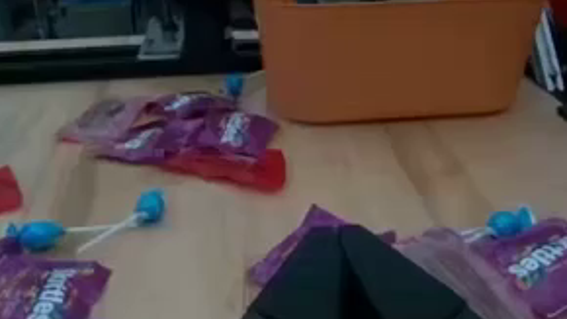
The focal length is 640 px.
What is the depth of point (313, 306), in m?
0.07
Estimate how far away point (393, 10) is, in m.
0.55
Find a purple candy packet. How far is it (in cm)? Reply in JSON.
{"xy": [34, 304], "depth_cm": 35.4}
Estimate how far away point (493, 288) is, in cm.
36.3
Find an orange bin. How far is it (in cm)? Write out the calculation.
Position in the image: (368, 61)
Edges: (263, 48), (533, 37)
Span in the image = √((533 − 263)² + (48 − 37)²) = 270 px
True span ≈ 24.4 cm
Depth = focal length × true span ÷ span in the image = 640 × 24.4 ÷ 270 = 57.8 cm
